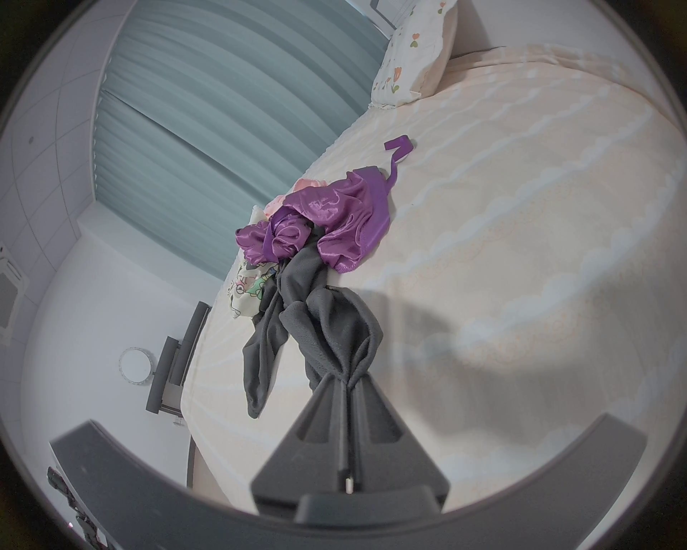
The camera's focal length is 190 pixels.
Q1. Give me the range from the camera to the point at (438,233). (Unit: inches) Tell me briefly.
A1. Depth: 6.0 inches.

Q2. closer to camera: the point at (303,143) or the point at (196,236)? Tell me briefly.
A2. That's the point at (303,143).

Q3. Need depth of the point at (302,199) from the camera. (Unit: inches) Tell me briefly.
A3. Roughly 9.6 inches from the viewpoint.

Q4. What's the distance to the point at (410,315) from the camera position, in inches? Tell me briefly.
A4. About 5.4 inches from the camera.

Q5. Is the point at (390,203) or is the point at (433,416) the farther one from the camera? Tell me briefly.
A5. That's the point at (390,203).

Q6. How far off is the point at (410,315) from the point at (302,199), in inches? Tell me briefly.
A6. My estimate is 8.0 inches.

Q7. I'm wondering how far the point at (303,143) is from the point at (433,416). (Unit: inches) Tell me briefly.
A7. 62.8 inches

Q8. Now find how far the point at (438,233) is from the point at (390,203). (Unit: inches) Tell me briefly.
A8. I'd say 3.8 inches.

